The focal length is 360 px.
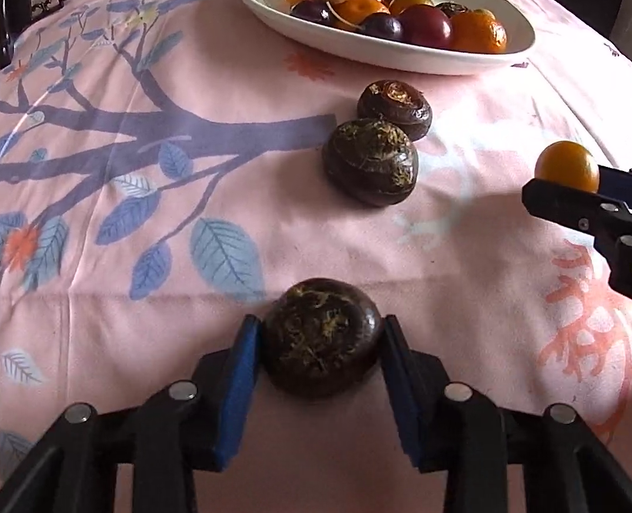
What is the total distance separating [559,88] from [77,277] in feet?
1.172

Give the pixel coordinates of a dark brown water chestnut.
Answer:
[323,336]

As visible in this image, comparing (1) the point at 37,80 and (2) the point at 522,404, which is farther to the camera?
(1) the point at 37,80

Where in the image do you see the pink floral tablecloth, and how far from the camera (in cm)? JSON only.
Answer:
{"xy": [84, 223], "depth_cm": 14.4}

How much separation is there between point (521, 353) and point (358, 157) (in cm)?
10.7

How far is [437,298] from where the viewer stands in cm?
13.9

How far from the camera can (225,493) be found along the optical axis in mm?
99

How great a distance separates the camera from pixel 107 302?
0.418 ft

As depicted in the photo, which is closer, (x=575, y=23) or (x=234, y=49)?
(x=234, y=49)

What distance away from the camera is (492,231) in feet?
0.513

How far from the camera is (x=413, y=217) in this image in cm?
15.8

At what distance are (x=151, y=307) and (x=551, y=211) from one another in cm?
17.3

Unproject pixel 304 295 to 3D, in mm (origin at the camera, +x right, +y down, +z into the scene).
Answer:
(-4, 12, 115)

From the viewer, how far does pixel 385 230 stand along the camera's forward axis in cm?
15.4

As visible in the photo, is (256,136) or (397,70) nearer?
(256,136)

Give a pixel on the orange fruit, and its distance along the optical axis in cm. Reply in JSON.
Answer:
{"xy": [567, 166], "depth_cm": 13.3}

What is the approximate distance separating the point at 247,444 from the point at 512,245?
141 millimetres

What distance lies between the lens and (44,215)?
0.145 metres

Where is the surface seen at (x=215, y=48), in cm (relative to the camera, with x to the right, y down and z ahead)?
(-6.9, -13.9, 20.8)

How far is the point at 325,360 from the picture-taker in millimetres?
106
